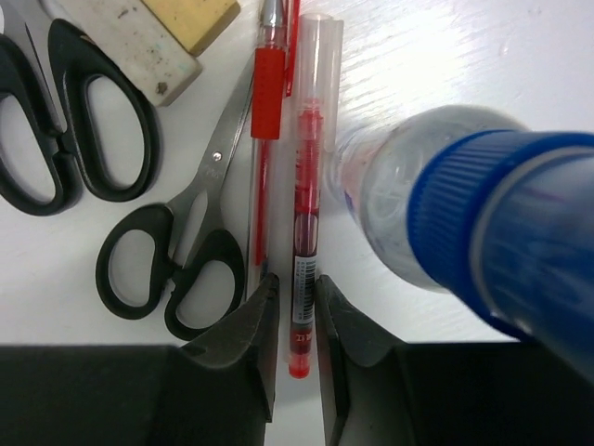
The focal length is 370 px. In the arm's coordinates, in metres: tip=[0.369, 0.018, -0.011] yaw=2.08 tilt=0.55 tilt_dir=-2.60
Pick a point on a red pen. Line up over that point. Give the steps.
Red pen: pixel (320, 32)
Where the gripper would land: (296, 282)
Gap right in the picture ≈ 0.009 m
Gap up in the picture ≈ 0.092 m
Picture right, in the arm's axes = (cos(yaw), sin(yaw)) = (cos(2.08), sin(2.08)) = (-0.487, 0.873)
Picture up, in the arm's axes = (-sin(yaw), cos(yaw)) = (-0.873, -0.487)
Move = gap right · picture right + gap up · picture up = 0.009 · (-0.487, 0.873) + 0.092 · (-0.873, -0.487) = (-0.085, -0.037) m
New position = tip + move = (0.369, 0.018) + (-0.085, -0.037) = (0.284, -0.019) m
Distance to move = √((-0.085)² + (-0.037)²) = 0.093 m
Already lined up (within 0.02 m)? 0.093 ≥ 0.02, so no
